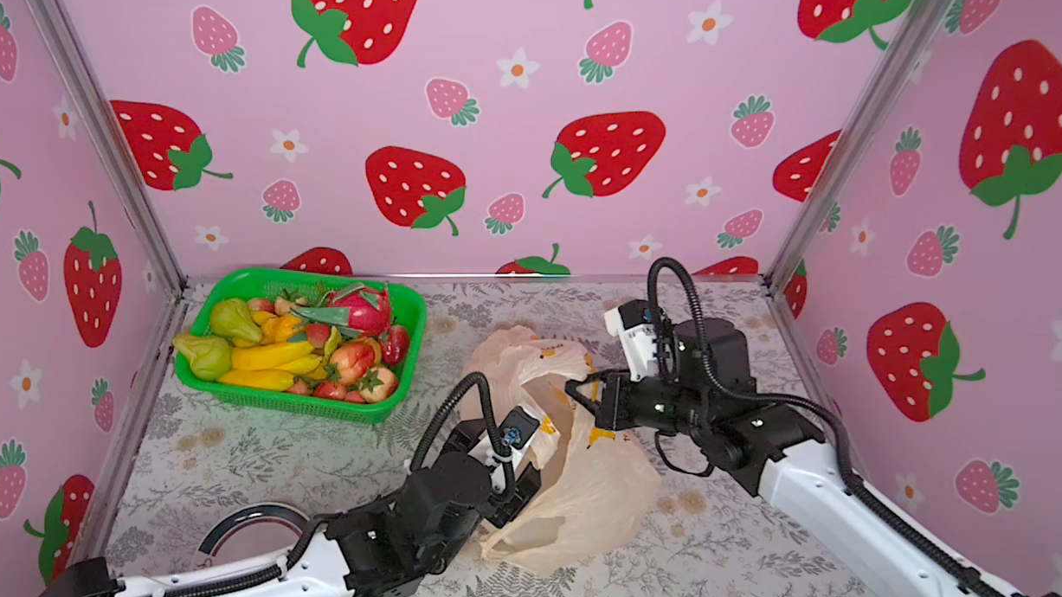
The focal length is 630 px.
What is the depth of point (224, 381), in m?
1.004
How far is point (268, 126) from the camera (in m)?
1.028
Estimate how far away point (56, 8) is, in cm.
85.5
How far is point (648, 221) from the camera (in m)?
1.186
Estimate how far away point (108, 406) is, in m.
1.046
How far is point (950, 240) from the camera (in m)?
0.846
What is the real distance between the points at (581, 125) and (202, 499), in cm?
83.9
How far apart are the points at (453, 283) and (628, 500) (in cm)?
57.1
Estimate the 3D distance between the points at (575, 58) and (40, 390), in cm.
89.9
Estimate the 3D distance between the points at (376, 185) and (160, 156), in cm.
36.3
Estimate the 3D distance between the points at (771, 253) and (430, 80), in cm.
74.3
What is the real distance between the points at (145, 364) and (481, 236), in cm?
67.0
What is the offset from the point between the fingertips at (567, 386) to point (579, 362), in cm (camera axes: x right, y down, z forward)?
0.7, -3.2, -3.8
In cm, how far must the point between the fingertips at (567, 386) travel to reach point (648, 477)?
16.8
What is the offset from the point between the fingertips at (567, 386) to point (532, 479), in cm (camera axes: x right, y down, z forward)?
-6.2, 9.0, -12.9
